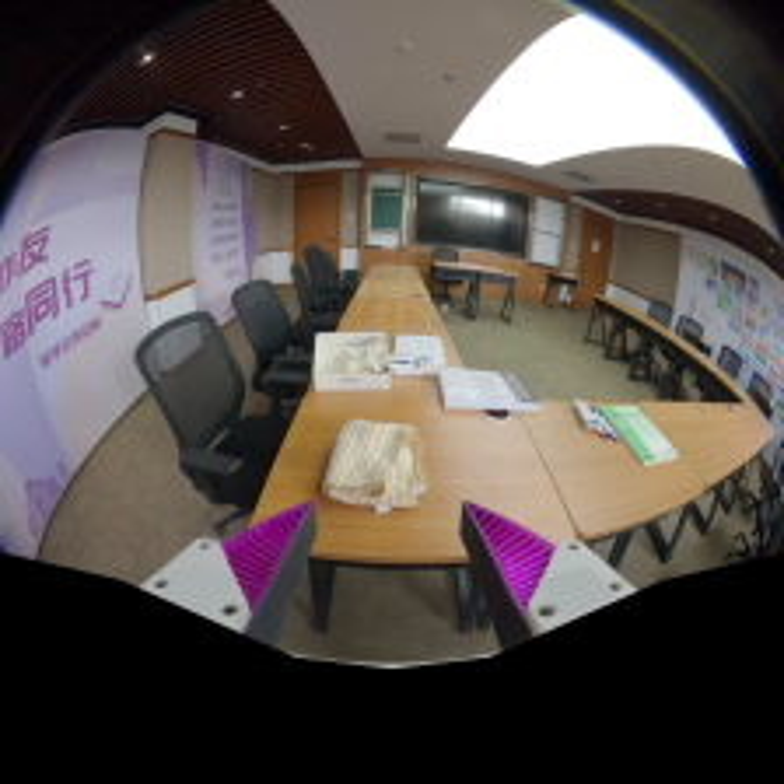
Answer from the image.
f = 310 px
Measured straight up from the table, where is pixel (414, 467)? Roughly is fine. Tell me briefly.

Pixel (414, 467) is 4cm above the table.

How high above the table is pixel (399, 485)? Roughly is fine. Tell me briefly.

Pixel (399, 485) is 4cm above the table.

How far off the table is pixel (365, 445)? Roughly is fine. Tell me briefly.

Pixel (365, 445) is 6cm above the table.

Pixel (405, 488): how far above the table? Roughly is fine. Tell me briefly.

Relative to the table, the height of pixel (405, 488) is 4cm.

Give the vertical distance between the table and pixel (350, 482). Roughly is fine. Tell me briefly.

Measured up from the table, pixel (350, 482) is at 5cm.

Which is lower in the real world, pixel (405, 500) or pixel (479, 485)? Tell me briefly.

Of pixel (405, 500) and pixel (479, 485), pixel (479, 485) is lower.

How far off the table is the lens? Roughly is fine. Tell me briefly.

The lens's height over the table is 44cm.

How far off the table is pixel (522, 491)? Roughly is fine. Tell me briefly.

Relative to the table, the height of pixel (522, 491) is 0cm.

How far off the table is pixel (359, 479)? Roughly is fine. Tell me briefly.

Relative to the table, the height of pixel (359, 479) is 6cm.

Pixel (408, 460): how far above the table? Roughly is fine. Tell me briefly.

Pixel (408, 460) is 5cm above the table.

